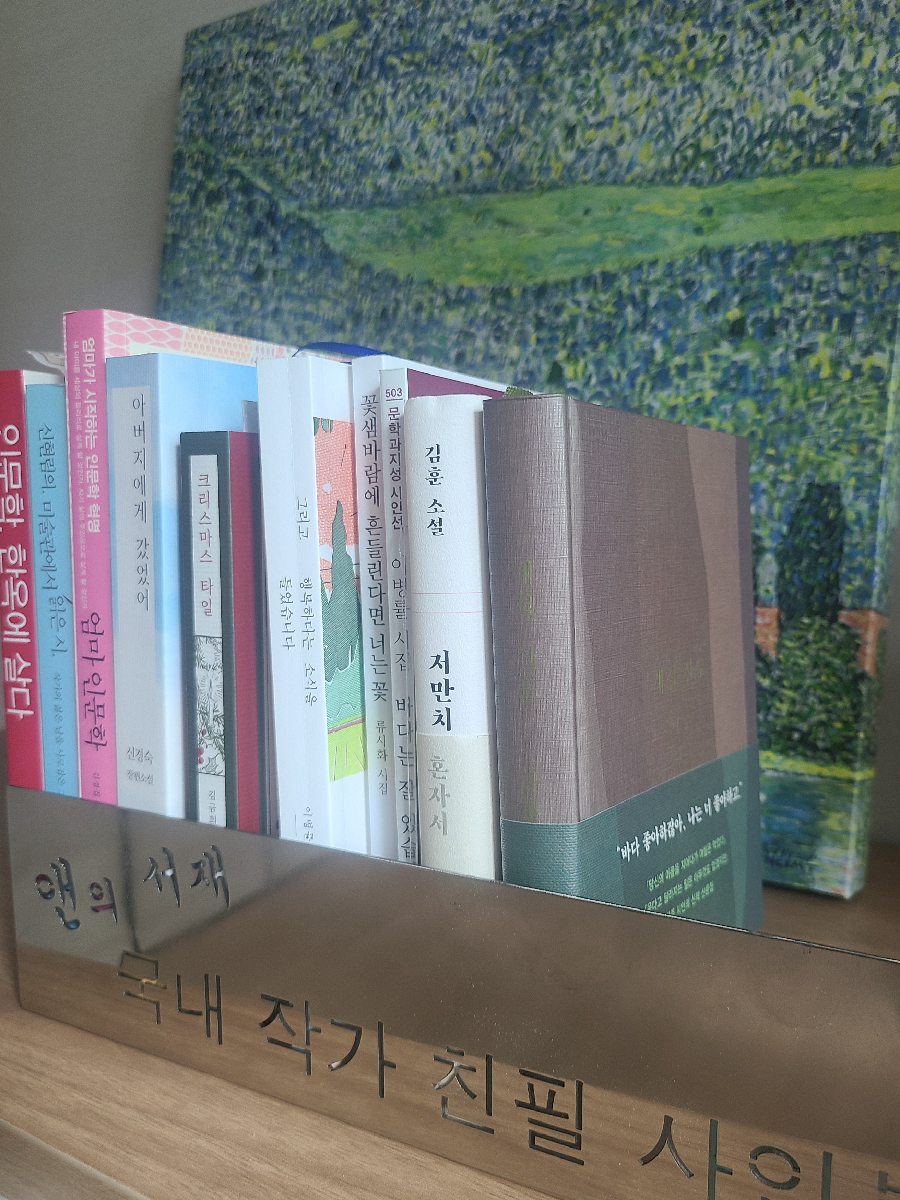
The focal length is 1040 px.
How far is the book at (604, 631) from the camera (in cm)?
30.8
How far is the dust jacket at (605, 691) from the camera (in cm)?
30.8
